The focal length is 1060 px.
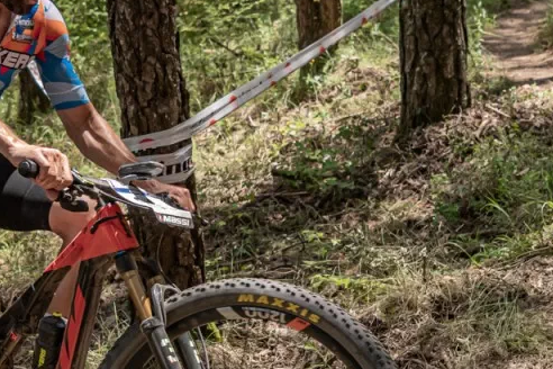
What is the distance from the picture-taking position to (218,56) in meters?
11.2

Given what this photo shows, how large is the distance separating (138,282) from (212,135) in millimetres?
5716

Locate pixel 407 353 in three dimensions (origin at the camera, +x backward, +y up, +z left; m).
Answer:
(-5.35, -0.85, -0.66)

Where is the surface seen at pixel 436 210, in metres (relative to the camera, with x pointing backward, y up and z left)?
(-6.67, -0.17, -0.98)

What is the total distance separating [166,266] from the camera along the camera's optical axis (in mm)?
5563

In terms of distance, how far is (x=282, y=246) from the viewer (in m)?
6.73

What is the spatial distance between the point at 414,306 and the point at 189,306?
2352 millimetres

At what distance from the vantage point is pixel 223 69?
1088cm

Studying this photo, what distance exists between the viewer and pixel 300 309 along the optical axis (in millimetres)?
3435

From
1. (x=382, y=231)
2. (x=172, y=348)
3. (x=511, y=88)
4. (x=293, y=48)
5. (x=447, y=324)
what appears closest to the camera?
(x=172, y=348)

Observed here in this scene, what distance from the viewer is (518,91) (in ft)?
27.9

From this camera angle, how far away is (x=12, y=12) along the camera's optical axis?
398cm

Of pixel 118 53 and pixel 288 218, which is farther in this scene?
pixel 288 218

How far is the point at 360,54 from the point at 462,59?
104 inches

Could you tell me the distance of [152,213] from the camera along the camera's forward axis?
3.49 metres

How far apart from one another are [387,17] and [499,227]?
601cm

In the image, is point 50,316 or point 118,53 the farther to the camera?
point 118,53

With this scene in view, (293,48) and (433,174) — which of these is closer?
(433,174)

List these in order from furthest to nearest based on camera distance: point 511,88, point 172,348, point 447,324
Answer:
point 511,88 > point 447,324 > point 172,348

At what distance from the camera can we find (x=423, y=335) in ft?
17.8

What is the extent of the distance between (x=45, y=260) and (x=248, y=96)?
1.92m

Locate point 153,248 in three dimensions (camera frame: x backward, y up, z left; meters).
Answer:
(-5.59, -0.34, 0.66)

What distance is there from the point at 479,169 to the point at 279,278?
1582mm
